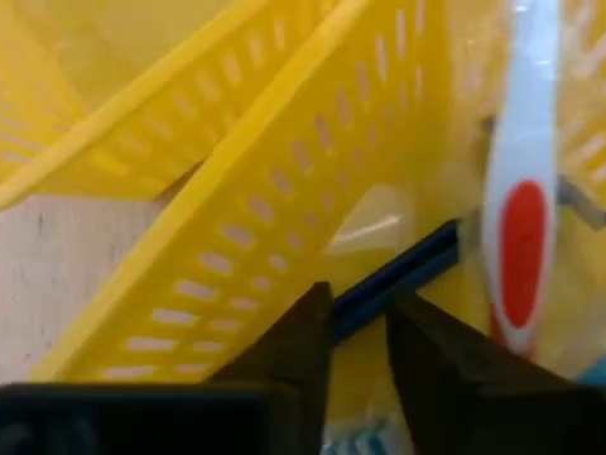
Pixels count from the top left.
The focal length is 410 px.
What depth does the camera see the spot at pixel <325, 305> at, in mm? Digits only.
91
What depth does the camera see the spot at pixel <476, 367> at, in mm? Digits only.
62
What depth does the camera see the spot at pixel <44, 162> at, in mm? Digits only.
105
What depth does the camera see the spot at pixel <138, 99> at, in mm? Digits only.
109
What depth does the camera see the spot at pixel <140, 94> at, in mm? Digits only.
109
What depth does the camera see the spot at pixel <331, 330> at, in mm? Digits only.
91
What's the distance to the spot at pixel <277, 359> from the camera position, in mm? Digits only.
65
How far is the spot at pixel <325, 305> located from the spot at pixel <277, 359>, in mm? Digits only.
28
